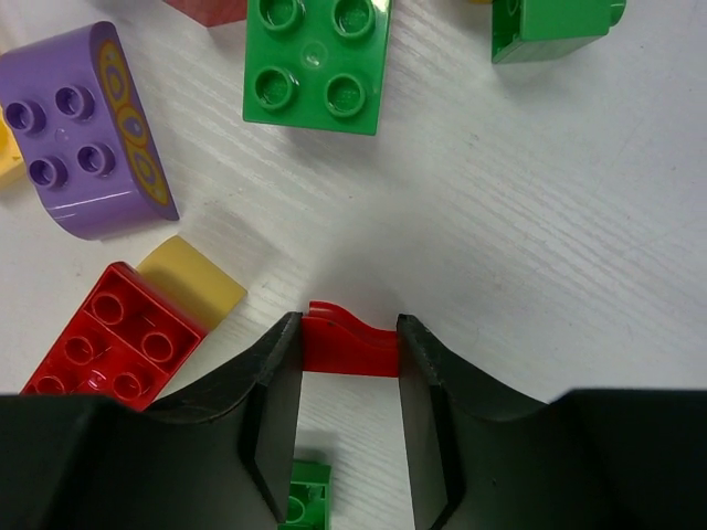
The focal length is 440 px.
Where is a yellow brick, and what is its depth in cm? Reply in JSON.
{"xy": [175, 269], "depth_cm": 13.8}
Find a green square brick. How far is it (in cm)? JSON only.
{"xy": [315, 52], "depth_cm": 9.4}
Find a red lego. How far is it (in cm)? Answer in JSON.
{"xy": [126, 341], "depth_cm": 11.5}
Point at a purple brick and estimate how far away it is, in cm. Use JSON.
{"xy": [74, 115], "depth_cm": 11.7}
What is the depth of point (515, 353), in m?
0.150
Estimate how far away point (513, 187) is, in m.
0.135
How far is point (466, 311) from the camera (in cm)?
14.7
